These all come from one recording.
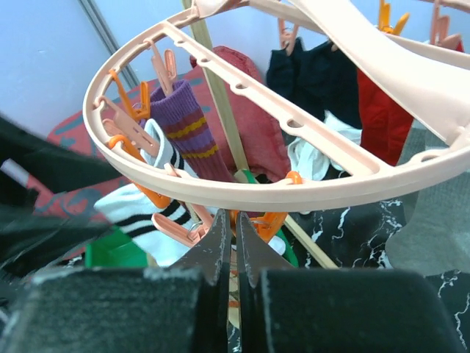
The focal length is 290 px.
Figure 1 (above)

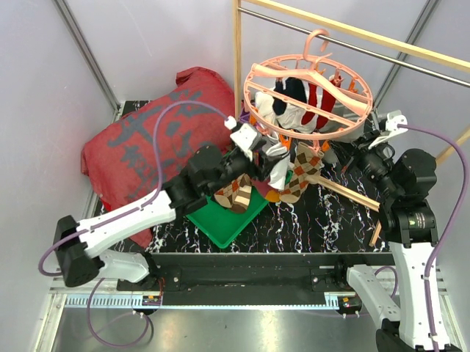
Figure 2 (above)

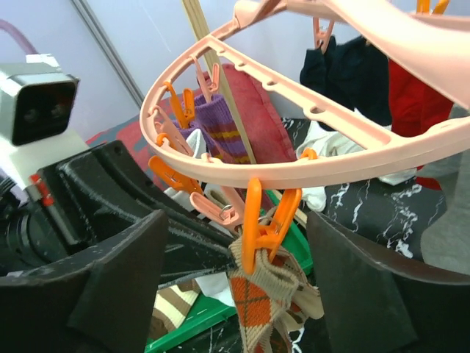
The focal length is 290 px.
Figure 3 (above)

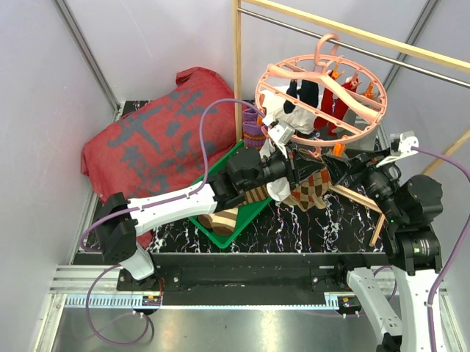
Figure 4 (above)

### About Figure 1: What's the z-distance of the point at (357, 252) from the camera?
51.3cm

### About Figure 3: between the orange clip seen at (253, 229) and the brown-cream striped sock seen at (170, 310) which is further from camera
the brown-cream striped sock

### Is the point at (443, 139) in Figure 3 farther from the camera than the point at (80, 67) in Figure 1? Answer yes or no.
no

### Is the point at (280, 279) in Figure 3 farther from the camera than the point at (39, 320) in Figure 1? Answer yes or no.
yes

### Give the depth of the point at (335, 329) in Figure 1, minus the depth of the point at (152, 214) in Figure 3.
-10.7cm

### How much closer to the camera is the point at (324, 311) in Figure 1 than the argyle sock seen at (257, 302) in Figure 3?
14.9cm

